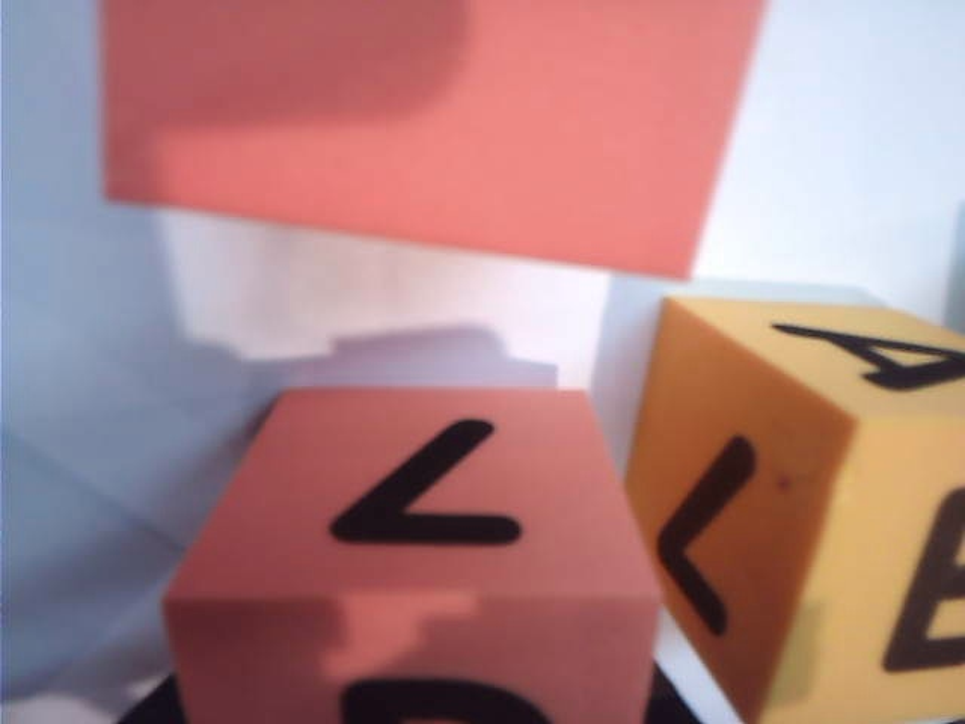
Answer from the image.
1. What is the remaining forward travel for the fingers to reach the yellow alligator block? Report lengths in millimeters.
6 millimeters.
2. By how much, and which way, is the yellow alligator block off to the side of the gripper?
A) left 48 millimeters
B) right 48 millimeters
B)
